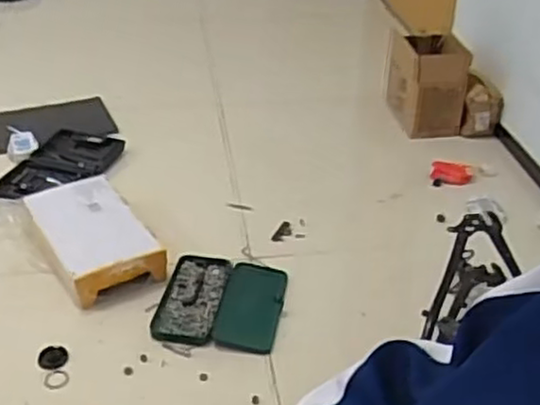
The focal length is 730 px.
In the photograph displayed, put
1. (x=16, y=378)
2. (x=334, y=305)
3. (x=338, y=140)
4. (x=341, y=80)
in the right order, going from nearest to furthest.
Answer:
(x=16, y=378) → (x=334, y=305) → (x=338, y=140) → (x=341, y=80)

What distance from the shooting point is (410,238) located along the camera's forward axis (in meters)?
1.718

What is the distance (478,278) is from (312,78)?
1.078 metres

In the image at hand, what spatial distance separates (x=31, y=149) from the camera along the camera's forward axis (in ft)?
6.466

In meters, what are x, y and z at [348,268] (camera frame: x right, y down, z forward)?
(0.177, 0.149, 1.629)

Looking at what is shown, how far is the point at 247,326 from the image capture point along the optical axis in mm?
1415

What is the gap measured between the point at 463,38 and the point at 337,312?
40.12 inches

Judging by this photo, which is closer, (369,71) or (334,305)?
(334,305)

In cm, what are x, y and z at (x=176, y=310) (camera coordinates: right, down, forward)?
(-19.0, 21.7, 146.6)

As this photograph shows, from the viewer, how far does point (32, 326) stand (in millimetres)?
1448

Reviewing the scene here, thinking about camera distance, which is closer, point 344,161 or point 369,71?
point 344,161

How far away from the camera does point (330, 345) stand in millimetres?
1409

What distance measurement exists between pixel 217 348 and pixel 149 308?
0.187 meters

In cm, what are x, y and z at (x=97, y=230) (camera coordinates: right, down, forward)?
(-39.0, 6.4, 164.4)

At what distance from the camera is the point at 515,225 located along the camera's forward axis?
1724mm

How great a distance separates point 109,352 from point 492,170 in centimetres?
111.3

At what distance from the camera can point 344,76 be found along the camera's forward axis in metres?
2.381

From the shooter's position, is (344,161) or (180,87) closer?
(344,161)

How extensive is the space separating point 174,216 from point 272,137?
45.3cm

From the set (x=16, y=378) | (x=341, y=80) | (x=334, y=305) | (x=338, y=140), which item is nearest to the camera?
(x=16, y=378)

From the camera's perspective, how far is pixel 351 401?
43.7 centimetres

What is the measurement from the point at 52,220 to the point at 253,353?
57.9cm

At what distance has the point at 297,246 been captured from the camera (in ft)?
5.503
